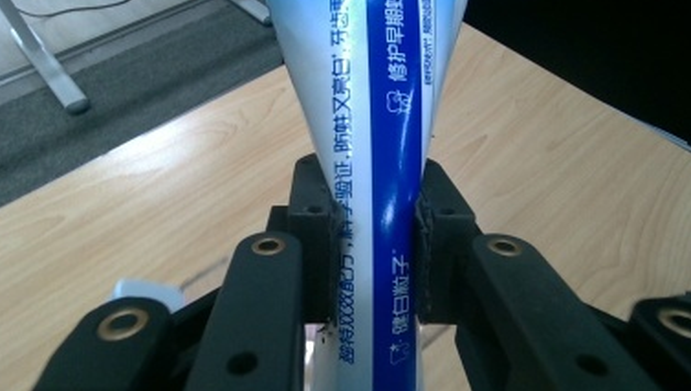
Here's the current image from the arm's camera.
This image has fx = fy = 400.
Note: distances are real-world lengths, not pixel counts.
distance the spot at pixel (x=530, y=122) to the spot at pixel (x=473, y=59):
10.9 centimeters
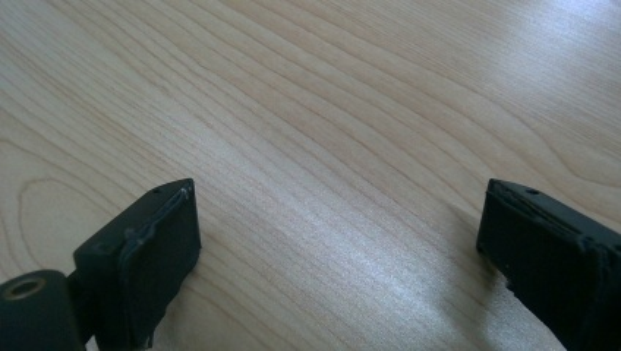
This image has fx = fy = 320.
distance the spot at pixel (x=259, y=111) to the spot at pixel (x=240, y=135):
1.3 centimeters
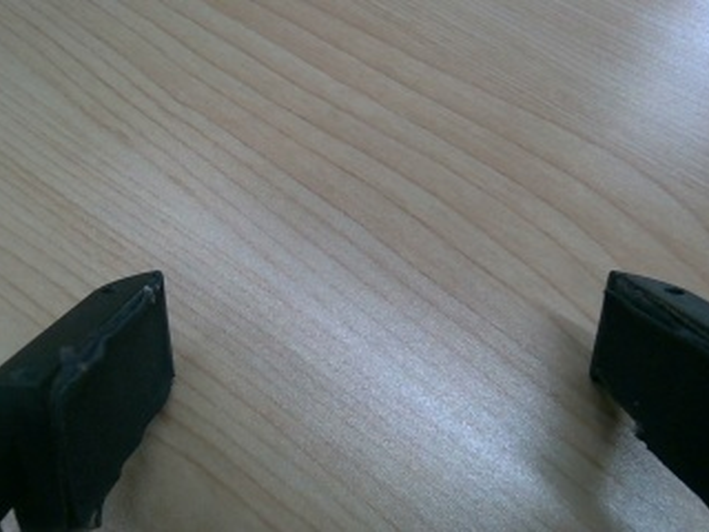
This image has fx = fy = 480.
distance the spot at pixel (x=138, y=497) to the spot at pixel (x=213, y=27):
13.4 centimeters
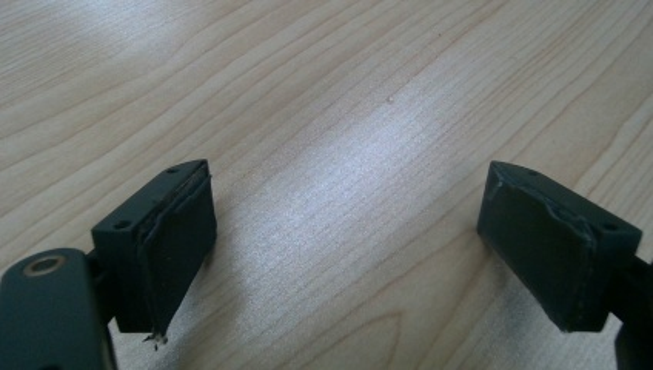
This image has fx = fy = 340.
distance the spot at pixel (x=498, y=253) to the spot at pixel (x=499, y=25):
10.3 centimeters
